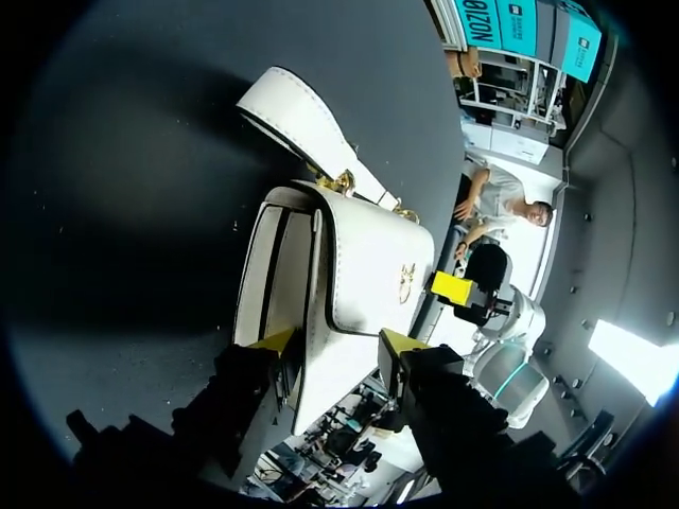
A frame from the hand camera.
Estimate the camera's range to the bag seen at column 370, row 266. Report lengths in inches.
4.7

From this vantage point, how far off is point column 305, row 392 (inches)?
3.5

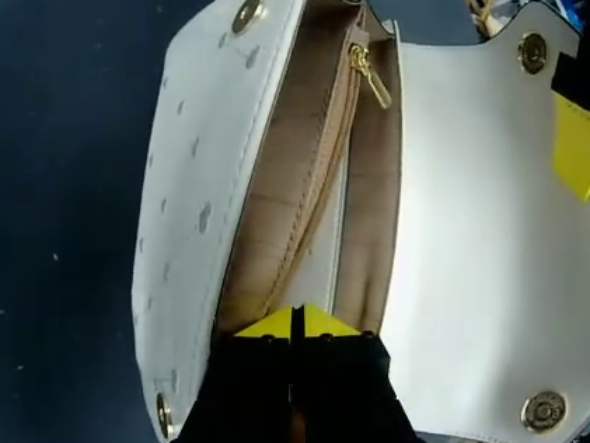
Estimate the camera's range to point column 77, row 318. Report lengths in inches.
5.5

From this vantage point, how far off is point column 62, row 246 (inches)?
5.4

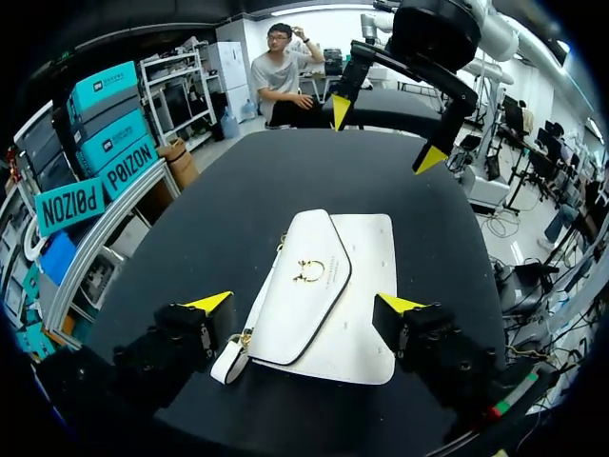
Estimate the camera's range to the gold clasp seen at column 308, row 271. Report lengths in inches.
7.8

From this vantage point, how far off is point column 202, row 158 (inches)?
104.8

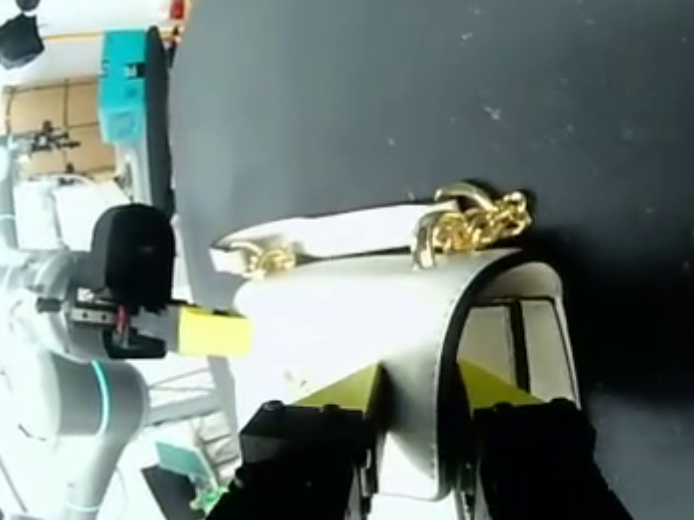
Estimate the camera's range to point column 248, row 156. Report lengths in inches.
12.4

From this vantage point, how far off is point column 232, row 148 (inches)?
13.8

